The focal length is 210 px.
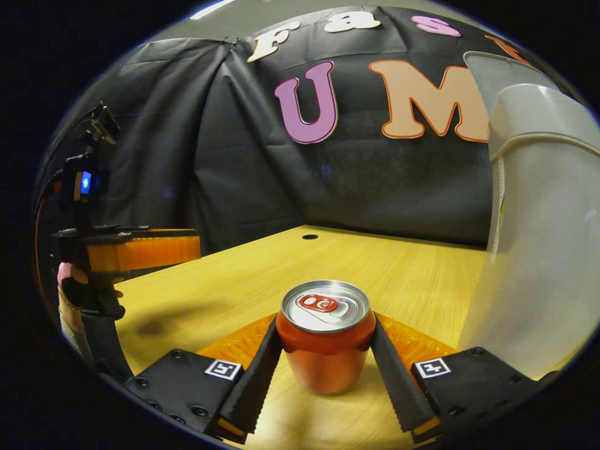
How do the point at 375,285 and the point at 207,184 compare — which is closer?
the point at 375,285

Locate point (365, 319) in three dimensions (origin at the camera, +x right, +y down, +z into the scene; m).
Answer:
(0.038, 0.065, 0.103)

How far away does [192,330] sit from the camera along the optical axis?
0.236m

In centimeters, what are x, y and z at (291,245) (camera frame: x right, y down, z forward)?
(-2.7, 7.1, 60.9)

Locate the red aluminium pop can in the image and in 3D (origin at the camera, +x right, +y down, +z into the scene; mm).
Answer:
(326, 338), at (12, 70, 92)

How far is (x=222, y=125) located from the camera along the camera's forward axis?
677 mm

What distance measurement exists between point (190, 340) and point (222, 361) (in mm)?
225

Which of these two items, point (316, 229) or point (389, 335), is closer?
point (389, 335)

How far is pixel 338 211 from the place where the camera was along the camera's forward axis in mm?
691

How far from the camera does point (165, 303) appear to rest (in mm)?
311

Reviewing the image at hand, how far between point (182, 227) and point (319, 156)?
63.0cm

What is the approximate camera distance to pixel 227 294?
0.341 meters

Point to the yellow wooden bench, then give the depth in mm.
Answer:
[240,280], 399 mm

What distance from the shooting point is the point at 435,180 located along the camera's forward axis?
1.485 ft

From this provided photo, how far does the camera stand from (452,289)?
0.278 metres

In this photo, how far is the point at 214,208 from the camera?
2.493 feet

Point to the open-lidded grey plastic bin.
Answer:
[553, 237]

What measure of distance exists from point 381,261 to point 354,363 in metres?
0.392

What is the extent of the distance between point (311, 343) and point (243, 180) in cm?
76.2

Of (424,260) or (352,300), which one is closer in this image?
(352,300)
